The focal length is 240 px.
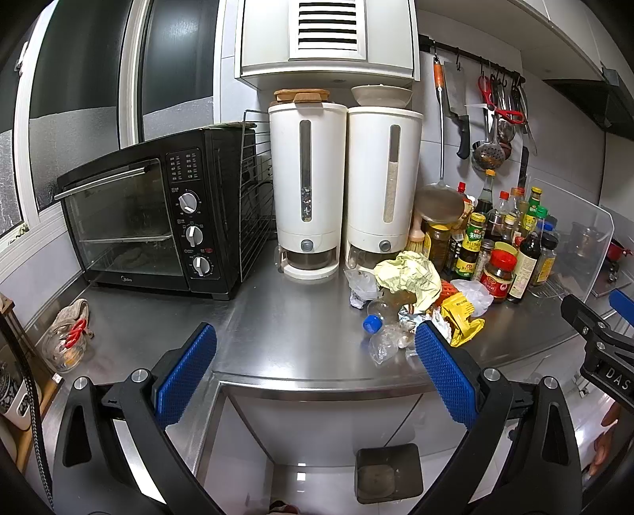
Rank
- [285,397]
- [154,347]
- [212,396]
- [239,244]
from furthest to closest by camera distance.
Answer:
[239,244] → [154,347] → [285,397] → [212,396]

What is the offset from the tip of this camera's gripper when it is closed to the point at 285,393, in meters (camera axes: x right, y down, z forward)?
(-0.046, 0.170, 0.189)

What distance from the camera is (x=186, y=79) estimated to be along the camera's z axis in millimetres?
601

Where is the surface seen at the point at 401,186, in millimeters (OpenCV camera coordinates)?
(173, -142, 467)

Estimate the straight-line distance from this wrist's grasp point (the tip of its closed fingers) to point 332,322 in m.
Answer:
0.33

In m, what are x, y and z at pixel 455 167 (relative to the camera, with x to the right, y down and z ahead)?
(0.407, -0.259, 0.605)

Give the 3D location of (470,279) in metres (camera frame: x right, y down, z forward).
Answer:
(0.393, 0.062, 0.536)

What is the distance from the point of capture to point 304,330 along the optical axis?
42.8 centimetres

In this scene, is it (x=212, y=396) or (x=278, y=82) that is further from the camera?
(x=278, y=82)

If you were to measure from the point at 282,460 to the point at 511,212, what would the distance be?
1117mm

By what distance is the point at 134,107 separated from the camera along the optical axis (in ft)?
2.01

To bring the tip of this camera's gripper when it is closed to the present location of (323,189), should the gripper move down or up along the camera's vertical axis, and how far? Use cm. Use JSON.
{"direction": "up", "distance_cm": 16.6}

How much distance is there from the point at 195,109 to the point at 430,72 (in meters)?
0.75

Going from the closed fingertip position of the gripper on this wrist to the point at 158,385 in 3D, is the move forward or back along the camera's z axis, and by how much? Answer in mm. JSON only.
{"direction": "back", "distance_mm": 68}

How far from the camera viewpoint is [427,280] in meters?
0.38

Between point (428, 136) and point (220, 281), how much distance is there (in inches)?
25.23

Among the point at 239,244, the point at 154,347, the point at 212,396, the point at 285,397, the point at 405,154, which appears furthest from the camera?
the point at 239,244

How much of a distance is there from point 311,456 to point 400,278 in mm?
668

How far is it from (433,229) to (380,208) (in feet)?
0.56

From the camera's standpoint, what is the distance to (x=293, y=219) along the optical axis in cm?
50.9

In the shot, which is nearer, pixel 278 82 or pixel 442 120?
pixel 442 120

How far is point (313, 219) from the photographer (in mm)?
503

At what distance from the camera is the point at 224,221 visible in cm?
45.2

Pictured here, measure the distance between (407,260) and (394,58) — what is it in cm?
47.0

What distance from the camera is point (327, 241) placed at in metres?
0.54

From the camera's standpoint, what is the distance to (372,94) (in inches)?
15.78
